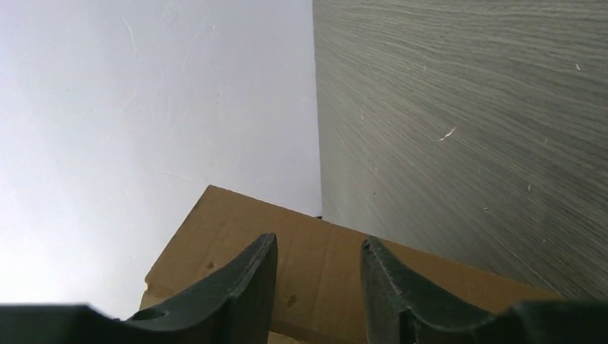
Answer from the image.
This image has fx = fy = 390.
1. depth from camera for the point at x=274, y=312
Approximately 14.4cm.
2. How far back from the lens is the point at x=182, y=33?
About 68.3cm from the camera.
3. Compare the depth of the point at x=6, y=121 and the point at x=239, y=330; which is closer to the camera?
It looks like the point at x=239, y=330 is nearer.
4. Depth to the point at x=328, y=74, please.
57.5cm or so.
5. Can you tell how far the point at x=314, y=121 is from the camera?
I'd estimate 79.5cm.
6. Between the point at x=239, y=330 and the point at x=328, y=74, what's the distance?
52.6cm or so.
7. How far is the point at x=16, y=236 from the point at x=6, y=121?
Roughly 23.7cm in a straight line.
